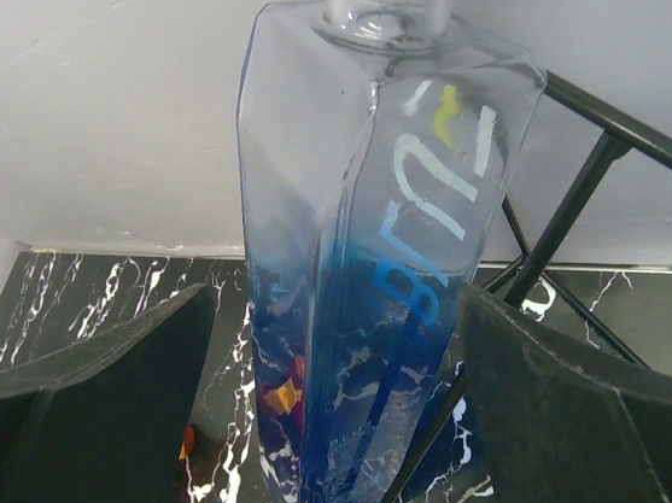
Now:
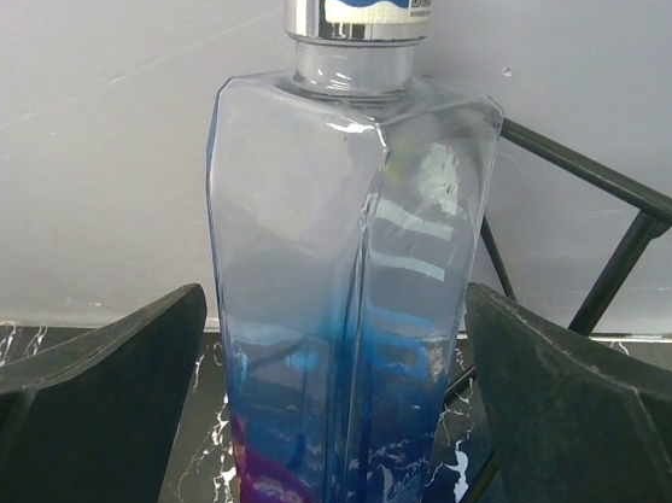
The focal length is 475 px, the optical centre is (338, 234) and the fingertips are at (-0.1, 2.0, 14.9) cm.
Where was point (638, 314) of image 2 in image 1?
[644, 244]
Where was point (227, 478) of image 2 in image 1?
[246, 390]
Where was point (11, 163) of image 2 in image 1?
[31, 94]
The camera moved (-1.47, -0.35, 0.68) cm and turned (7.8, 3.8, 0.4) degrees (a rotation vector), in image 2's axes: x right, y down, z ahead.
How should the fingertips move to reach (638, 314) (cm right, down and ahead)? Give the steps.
Match in image 1: (644, 244)
Lens distortion: small
Without the rotation = (644, 244) rotated by (-7.8, -3.8, -0.4) degrees = (605, 306)
Disparity in x = 605 - 638 = -33 px
Pixels from centre = 605 - 338 = 267 px
Depth = (focal length × move right - pixels from centre × move ahead) / disparity = (475 × (-1.47) - 267 × 0.68) / (-33) = (-698.25 - 181.56) / (-33) = -879.81 / (-33) = 26.7 cm
Right of the camera ≈ 17.1 cm
Down from the camera ≈ 4.6 cm
Offset = (right, down, depth) - fingertips = (17.1, 4.6, 26.7) - (-0.1, 2.0, 14.9) = (17.2, 2.6, 11.8) cm
Between the fingers? no
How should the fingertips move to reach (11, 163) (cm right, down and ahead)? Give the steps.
Match in image 1: (31, 94)
Lens distortion: small
Without the rotation = (31, 94) rotated by (-7.8, -3.8, -0.4) degrees = (-6, 159)
Disparity in x = -6 - 11 = -17 px
Pixels from centre = -6 - 338 = -344 px
Depth = (focal length × move right - pixels from centre × move ahead) / disparity = (475 × (-1.47) - (-344) × 0.68) / (-17) = (-698.25 - (-233.92)) / (-17) = -464.33 / (-17) = 27.3 cm
Right of the camera ≈ -19.1 cm
Down from the camera ≈ -4.1 cm
Offset = (right, down, depth) - fingertips = (-19.1, -4.1, 27.3) - (-0.1, 2.0, 14.9) = (-19.0, -6.1, 12.4) cm
Between the fingers? no
